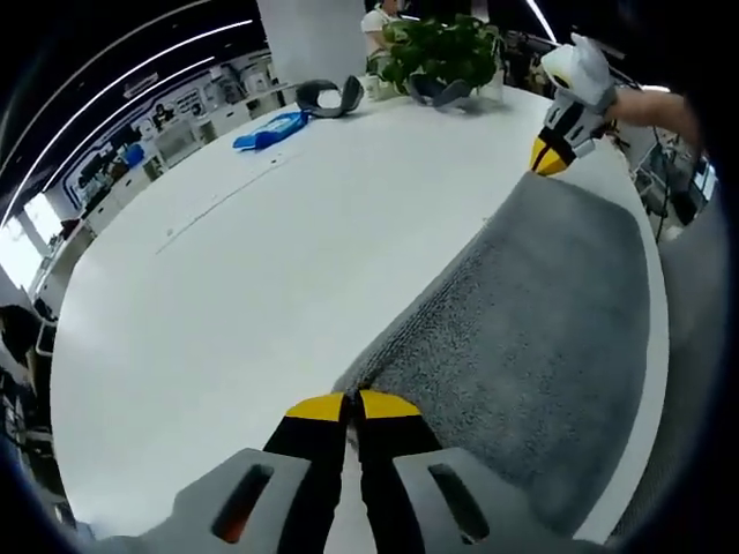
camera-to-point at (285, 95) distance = 263cm
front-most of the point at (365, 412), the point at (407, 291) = the point at (365, 412)
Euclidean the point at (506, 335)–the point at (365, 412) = 8cm
